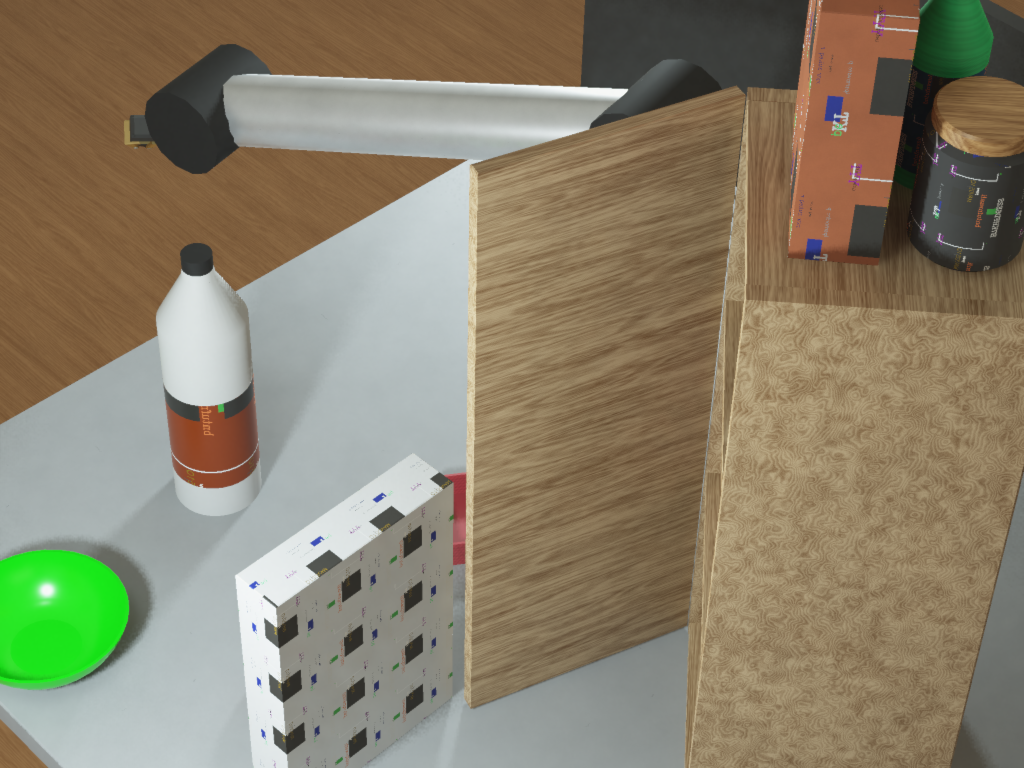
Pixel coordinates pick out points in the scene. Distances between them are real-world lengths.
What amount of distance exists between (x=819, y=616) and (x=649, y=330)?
0.912 ft

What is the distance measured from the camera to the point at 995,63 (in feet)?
7.720

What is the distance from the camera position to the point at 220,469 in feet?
7.571

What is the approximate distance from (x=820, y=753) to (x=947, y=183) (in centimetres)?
58.7

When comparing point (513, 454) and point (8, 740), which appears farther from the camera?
point (8, 740)

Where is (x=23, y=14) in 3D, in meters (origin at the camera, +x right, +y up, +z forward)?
(-0.918, 0.694, 4.373)

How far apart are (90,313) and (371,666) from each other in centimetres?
184.9

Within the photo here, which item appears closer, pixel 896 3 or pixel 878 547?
pixel 896 3

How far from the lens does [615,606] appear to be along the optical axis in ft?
7.151

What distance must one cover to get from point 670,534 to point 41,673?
607 millimetres

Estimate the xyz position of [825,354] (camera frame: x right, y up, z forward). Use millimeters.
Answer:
(225, 21, 1671)

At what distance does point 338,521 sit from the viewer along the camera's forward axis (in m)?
1.952

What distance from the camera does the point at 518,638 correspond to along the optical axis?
214.0cm

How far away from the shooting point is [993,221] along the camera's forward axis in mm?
1629

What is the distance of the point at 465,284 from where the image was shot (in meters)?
2.617

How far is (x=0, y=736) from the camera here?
3150mm

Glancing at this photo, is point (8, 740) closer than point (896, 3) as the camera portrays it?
No

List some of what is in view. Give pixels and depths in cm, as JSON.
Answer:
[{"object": "bowl", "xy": [57, 617], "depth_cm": 224.6}, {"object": "box", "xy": [351, 624], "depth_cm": 198.4}]
